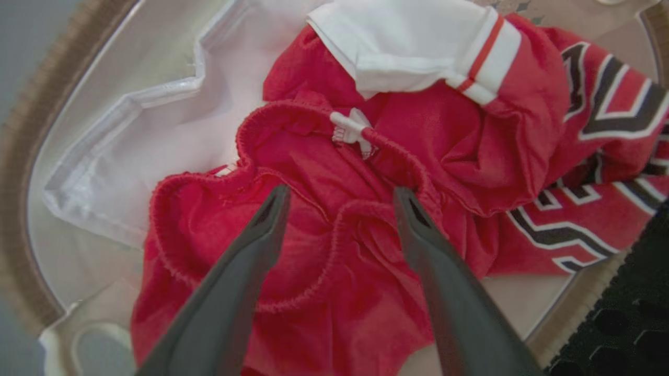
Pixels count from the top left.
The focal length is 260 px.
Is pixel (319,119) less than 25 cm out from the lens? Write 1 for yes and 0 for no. 1
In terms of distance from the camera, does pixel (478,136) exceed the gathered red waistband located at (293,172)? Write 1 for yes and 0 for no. 0
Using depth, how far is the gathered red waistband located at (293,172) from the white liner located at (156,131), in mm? 77
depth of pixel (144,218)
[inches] 5.3
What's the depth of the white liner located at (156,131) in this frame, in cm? 13.3
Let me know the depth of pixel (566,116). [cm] 10.9
